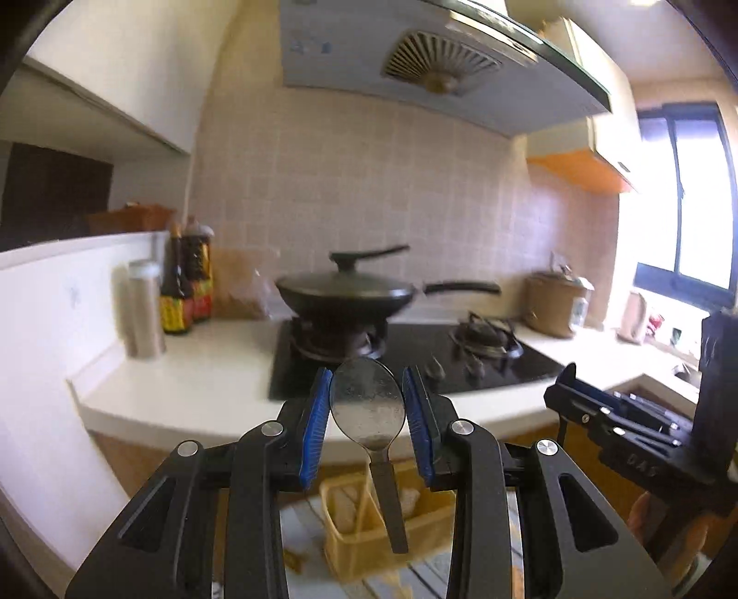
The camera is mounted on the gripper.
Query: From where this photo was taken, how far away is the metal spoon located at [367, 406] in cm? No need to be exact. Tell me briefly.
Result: 11 centimetres.
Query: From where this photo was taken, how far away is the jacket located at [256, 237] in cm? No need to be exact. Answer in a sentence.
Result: No jacket in view, so I can't say.
